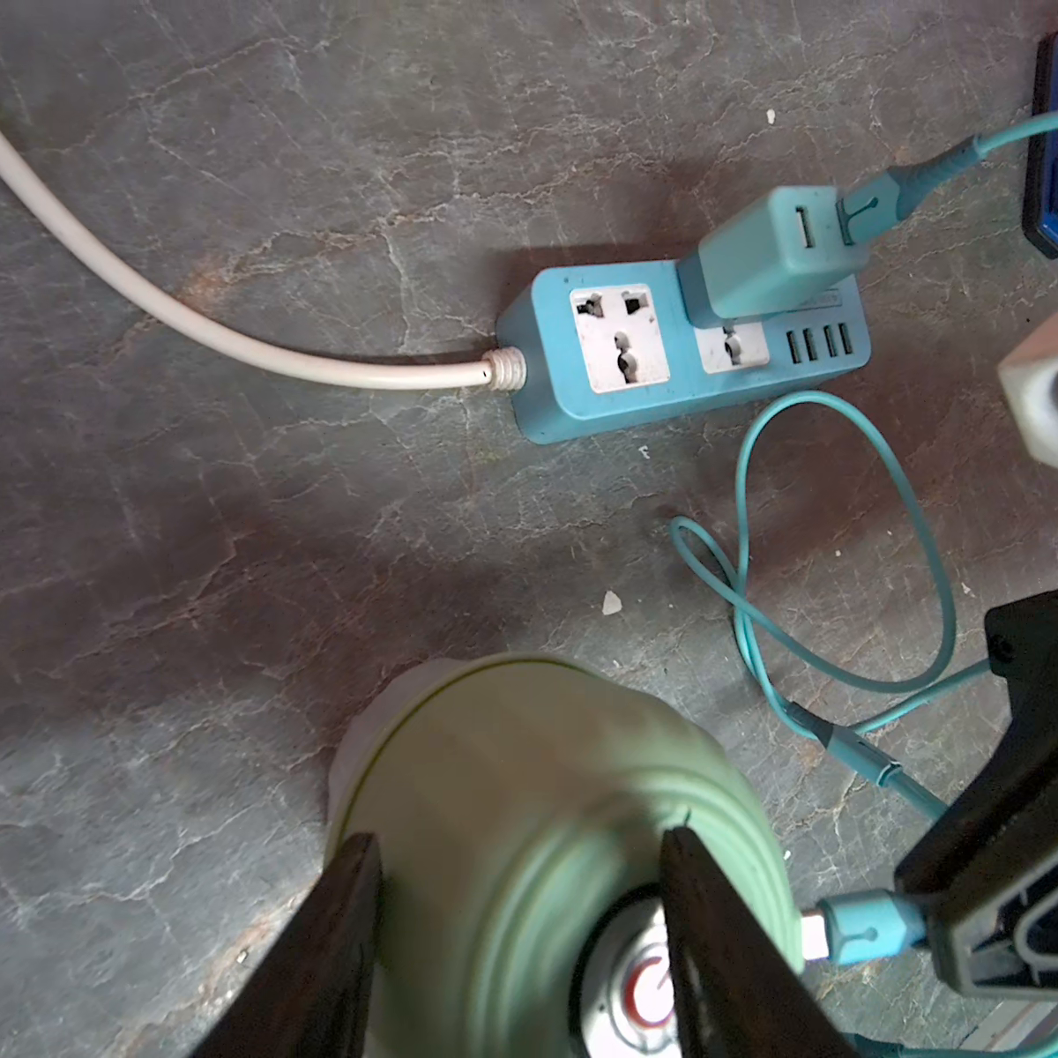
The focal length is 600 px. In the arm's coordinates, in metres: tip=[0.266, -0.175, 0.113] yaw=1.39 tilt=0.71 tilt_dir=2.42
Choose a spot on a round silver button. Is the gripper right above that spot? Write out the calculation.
Round silver button: at (633, 993)
Going straight down, the gripper lands at: (522, 860)
Offset right in the picture ≈ 0.014 m
Offset up in the picture ≈ -0.017 m
Picture right, in the arm's axes = (cos(yaw), sin(yaw)) = (cos(1.39), sin(1.39)) = (0.180, 0.984)
Picture up, in the arm's axes = (-sin(yaw), cos(yaw)) = (-0.984, 0.180)
Move = offset right * picture right + offset up * picture up = 0.014 * (0.180, 0.984) + (-0.017) * (-0.984, 0.180) = (0.019, 0.011) m
Target = tip + move = (0.266, -0.175) + (0.019, 0.011) = (0.285, -0.164) m
Length of the move = sqrt(0.019^2 + 0.011^2) = 0.022 m
Lined up (within 0.02 m)? 0.022 >= 0.02, so no
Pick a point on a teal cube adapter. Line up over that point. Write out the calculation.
Teal cube adapter: at (772, 252)
Going straight down, the gripper lands at: (522, 860)
Offset right in the picture ≈ 0.098 m
Offset up in the picture ≈ 0.137 m
Picture right, in the arm's axes = (cos(yaw), sin(yaw)) = (cos(1.39), sin(1.39)) = (0.180, 0.984)
Picture up, in the arm's axes = (-sin(yaw), cos(yaw)) = (-0.984, 0.180)
Move = offset right * picture right + offset up * picture up = 0.098 * (0.180, 0.984) + 0.137 * (-0.984, 0.180) = (-0.117, 0.121) m
Target = tip + move = (0.266, -0.175) + (-0.117, 0.121) = (0.149, -0.054) m
Length of the move = sqrt((-0.117)^2 + 0.121^2) = 0.168 m
Lined up already (within 0.02 m)? 0.168 >= 0.02, so no
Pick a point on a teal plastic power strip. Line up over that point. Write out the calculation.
Teal plastic power strip: at (644, 367)
Going straight down, the gripper lands at: (522, 860)
Offset right in the picture ≈ 0.080 m
Offset up in the picture ≈ 0.115 m
Picture right, in the arm's axes = (cos(yaw), sin(yaw)) = (cos(1.39), sin(1.39)) = (0.180, 0.984)
Picture up, in the arm's axes = (-sin(yaw), cos(yaw)) = (-0.984, 0.180)
Move = offset right * picture right + offset up * picture up = 0.080 * (0.180, 0.984) + 0.115 * (-0.984, 0.180) = (-0.099, 0.099) m
Target = tip + move = (0.266, -0.175) + (-0.099, 0.099) = (0.167, -0.076) m
Length of the move = sqrt((-0.099)^2 + 0.099^2) = 0.140 m
Lined up already (within 0.02 m)? 0.140 >= 0.02, so no
